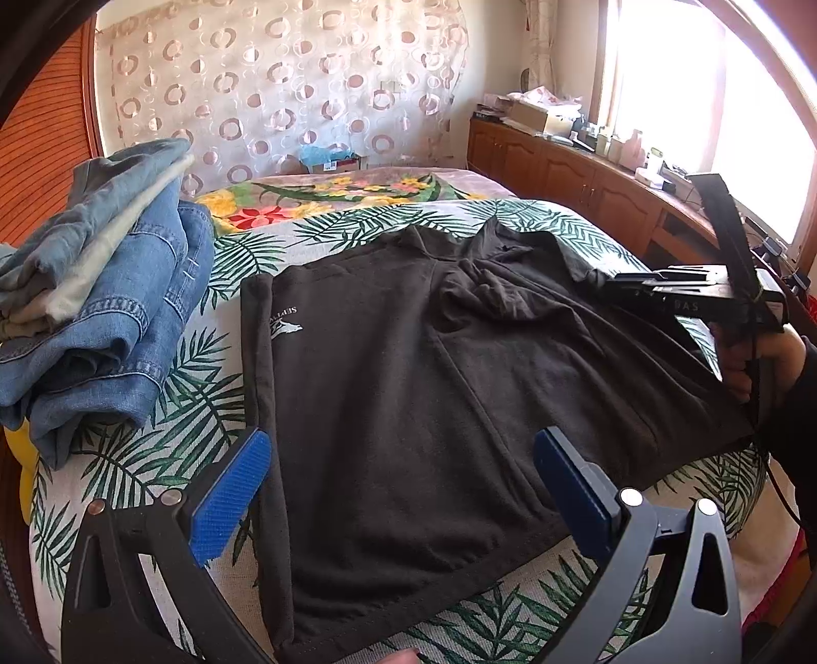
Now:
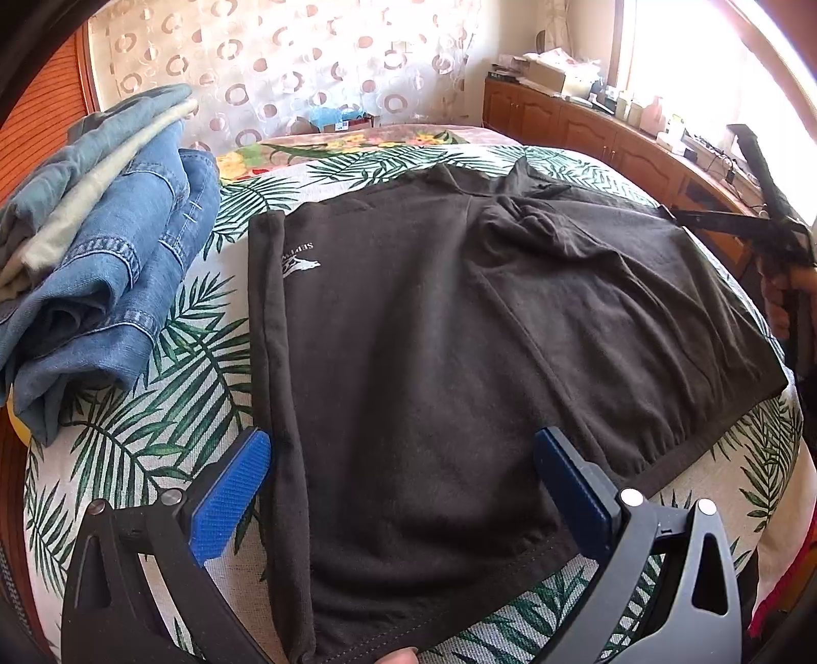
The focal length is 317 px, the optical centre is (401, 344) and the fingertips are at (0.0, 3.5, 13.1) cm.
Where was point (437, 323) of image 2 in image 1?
[397, 384]
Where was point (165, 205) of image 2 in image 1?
[168, 268]
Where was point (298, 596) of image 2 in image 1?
[282, 596]
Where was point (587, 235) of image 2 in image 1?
[544, 293]
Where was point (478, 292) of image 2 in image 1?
[434, 355]
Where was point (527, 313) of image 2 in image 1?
[475, 374]
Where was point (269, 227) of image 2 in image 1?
[259, 291]
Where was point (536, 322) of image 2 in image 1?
[482, 381]
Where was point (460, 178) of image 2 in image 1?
[429, 241]
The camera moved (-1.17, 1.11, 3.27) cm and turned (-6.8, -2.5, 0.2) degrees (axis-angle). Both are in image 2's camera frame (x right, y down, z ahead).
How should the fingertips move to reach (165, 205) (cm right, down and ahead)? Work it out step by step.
Same point in image 1: (168, 268)
Lens distortion: too large to triangulate
Estimated depth ≈ 13.9 cm
Right of the camera ≈ -14.4 cm
Down from the camera ≈ -8.5 cm
Offset = (right, down, depth) - fingertips = (-14.4, -8.5, 13.9) - (0.0, 3.5, 13.1) = (-14.4, -12.0, 0.8) cm
Between the fingers? no
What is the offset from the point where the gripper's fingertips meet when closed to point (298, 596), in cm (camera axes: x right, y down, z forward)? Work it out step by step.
Same point in image 1: (282, 596)
Lens distortion: too large to triangulate
Estimated depth ≈ 7.2 cm
Right of the camera ≈ -3.2 cm
Down from the camera ≈ 7.9 cm
Offset = (right, down, depth) - fingertips = (-3.2, 7.9, 7.2) - (0.0, 3.5, 13.1) = (-3.2, 4.4, -5.9) cm
Between the fingers? no
